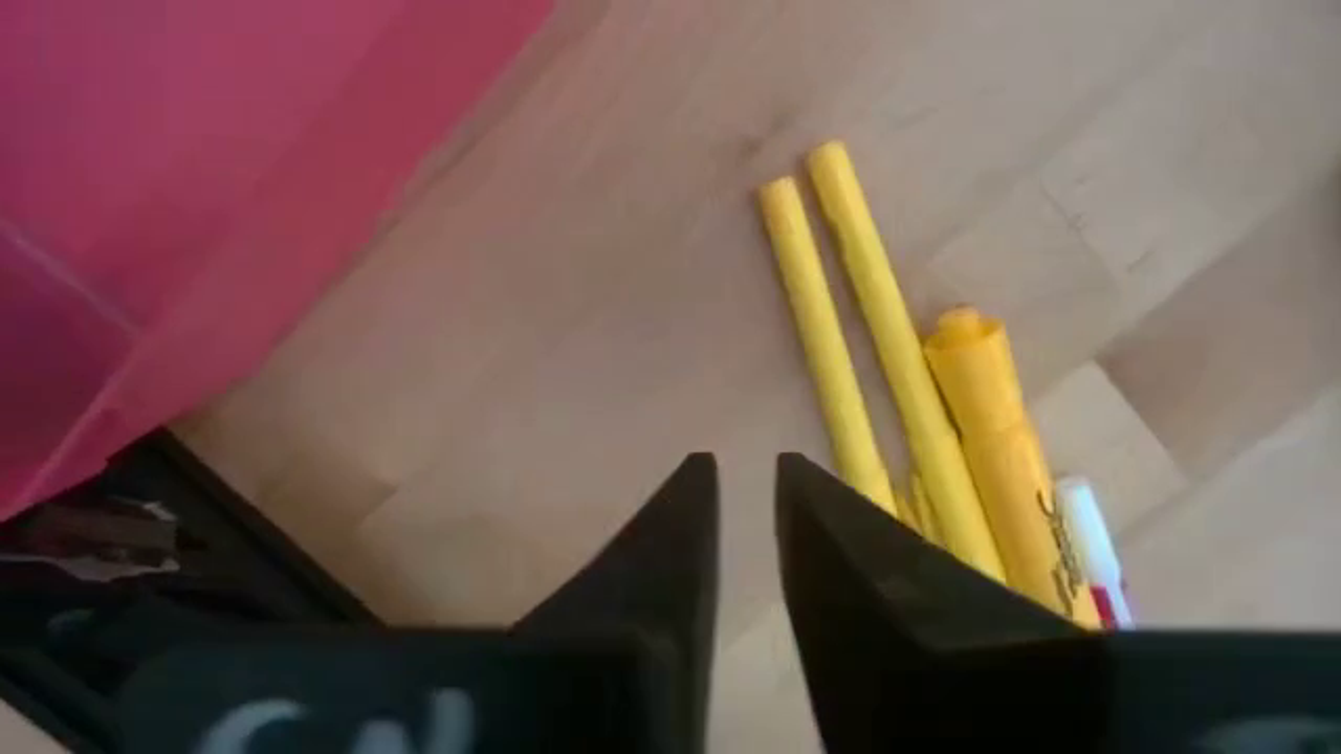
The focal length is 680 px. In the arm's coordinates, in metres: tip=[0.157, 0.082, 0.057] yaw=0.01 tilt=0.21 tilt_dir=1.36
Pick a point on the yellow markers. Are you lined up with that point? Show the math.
Yellow markers: pixel (891, 378)
Where the gripper would land: (702, 417)
Gap right in the picture: about 0.045 m
Gap up in the picture: about 0.009 m
Picture right, in the arm's axes = (cos(yaw), sin(yaw)) = (cos(0.01), sin(0.01)) = (1.000, 0.010)
Picture up, in the arm's axes = (-sin(yaw), cos(yaw)) = (-0.010, 1.000)
Move = gap right * picture right + gap up * picture up = 0.045 * (1.000, 0.010) + 0.009 * (-0.010, 1.000) = (0.045, 0.009) m
Goal = tip + move = (0.157, 0.082) + (0.045, 0.009) = (0.202, 0.091) m
Length of the move = sqrt(0.045^2 + 0.009^2) = 0.046 m
Lined up (within 0.02 m)? 0.046 >= 0.02, so no
